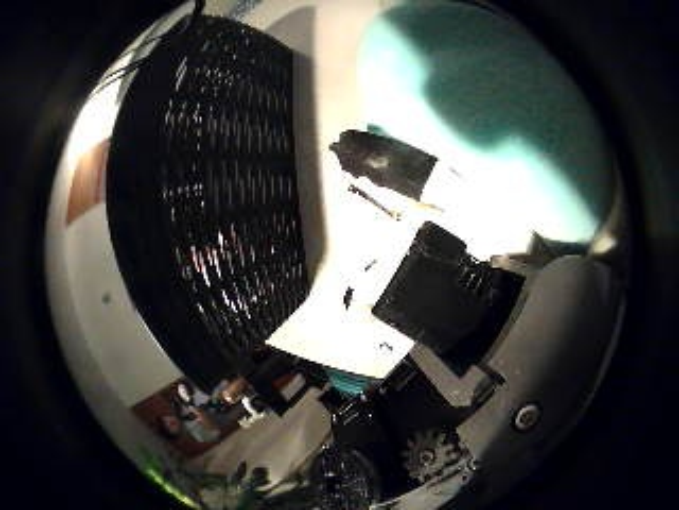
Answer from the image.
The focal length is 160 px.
[INFO] distance the point at <323, 304> to the point at <308, 283> (centimeters): 3.0
[INFO] camera depth of the point at <308, 283> (centimeters): 17.3
[INFO] the point at <323, 304> depth estimate (centimeters): 17.5
[INFO] the point at <321, 168> depth (centimeters): 12.2
[INFO] camera-to-point at <257, 311> distance (centimeters): 11.6
[INFO] 3D distance between the point at <202, 287> and the point at <200, 164> (centimeters): 7.2
[INFO] Distance (the point at <321, 168>, the point at <257, 311>) (centimeters): 12.7
[INFO] measured depth of the point at <200, 164> (centimeters): 6.4
